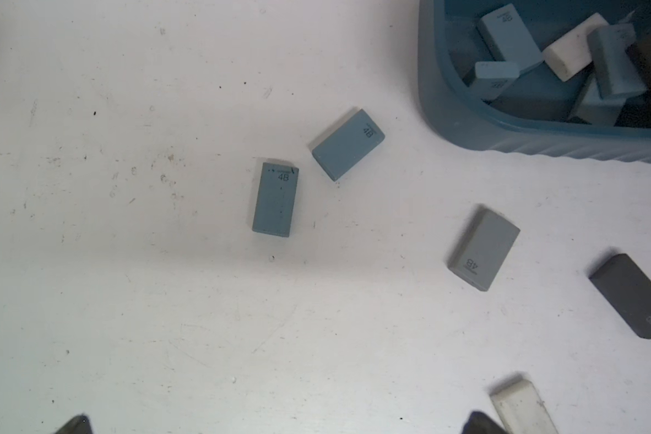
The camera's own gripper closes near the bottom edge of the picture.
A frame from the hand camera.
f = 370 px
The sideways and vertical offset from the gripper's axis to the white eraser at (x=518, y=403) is 14.3 centimetres to the right and 10.2 centimetres down.
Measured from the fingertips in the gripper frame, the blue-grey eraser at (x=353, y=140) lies 4.9 centimetres to the right, 2.2 centimetres up and 18.5 centimetres forward.
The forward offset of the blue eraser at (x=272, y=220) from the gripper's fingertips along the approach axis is 15.5 centimetres.
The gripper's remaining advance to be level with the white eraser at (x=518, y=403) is 9.0 centimetres.
